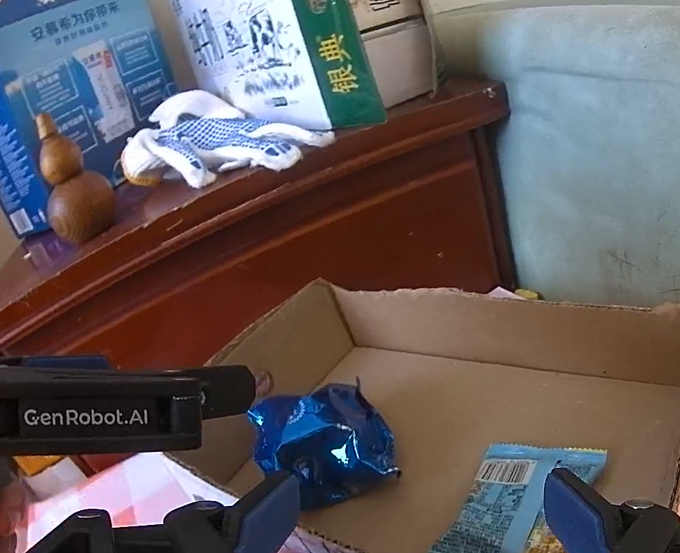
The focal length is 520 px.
Seen from the camera, of the spot at pixel 297,50 and the spot at pixel 180,109 the further one is the spot at pixel 180,109.
From the lens, the spot at pixel 539,286 is about 17.3 inches away.
Between the spot at pixel 47,401 and the spot at pixel 352,180, the more distant from the lens is the spot at pixel 352,180.
